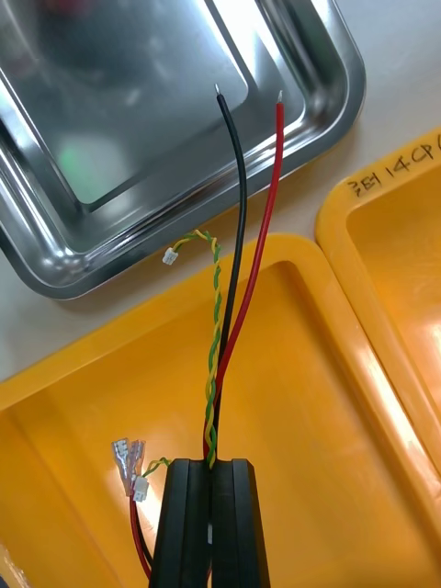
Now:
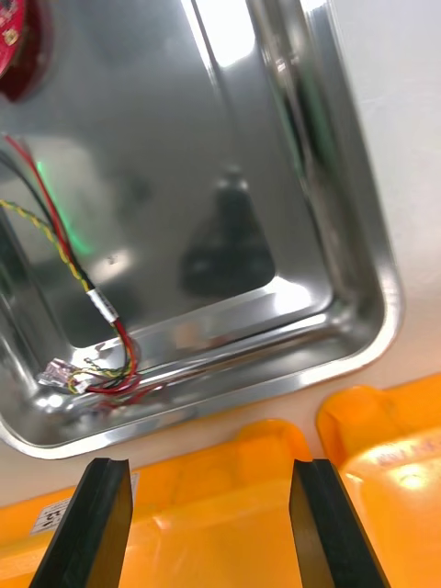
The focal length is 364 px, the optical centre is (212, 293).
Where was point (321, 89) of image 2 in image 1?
out of view
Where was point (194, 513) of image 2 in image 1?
[191, 290]
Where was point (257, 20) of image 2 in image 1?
out of view
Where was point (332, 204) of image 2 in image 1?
[283, 2]
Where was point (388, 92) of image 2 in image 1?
out of view
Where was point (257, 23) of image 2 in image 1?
out of view
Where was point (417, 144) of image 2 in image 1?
out of view
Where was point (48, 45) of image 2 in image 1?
out of view
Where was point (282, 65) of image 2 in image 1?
out of view
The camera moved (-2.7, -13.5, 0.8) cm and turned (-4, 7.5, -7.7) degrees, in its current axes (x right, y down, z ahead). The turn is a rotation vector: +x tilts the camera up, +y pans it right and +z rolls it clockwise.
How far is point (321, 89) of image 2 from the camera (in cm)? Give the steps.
In image 1: out of view, so can't triangulate
Estimated depth ≈ 17.2 cm
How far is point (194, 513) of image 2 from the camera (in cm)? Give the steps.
In image 1: (191, 290)
Lens distortion: small
Without the rotation = (191, 290) rotated by (4, -7.5, 7.7) degrees = (145, 258)
Parallax in y = 258 - 513 = -255 px
Pixels from centre = 258 - 293 = -35 px
Depth = (focal length * move down - pixels from centre * move ahead) / parallax = (364 * (-13.5) - (-35) * 0.8) / (-255) = (-4914 - (-28)) / (-255) = -4886 / (-255) = 19.2 cm
